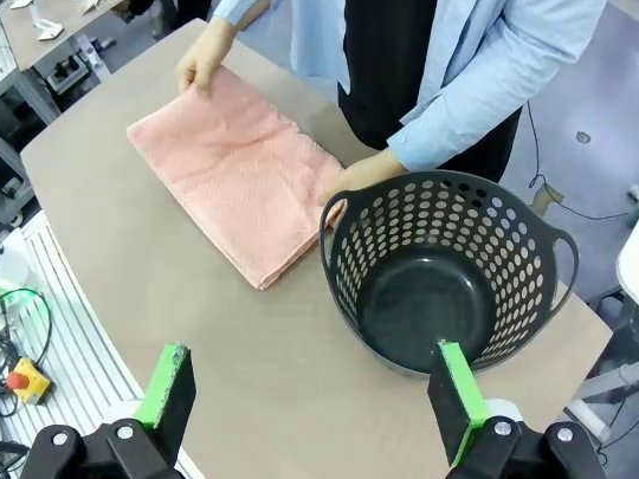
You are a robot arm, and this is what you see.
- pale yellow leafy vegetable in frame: False
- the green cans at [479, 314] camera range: Not in the image
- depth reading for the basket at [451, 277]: 0.618 m
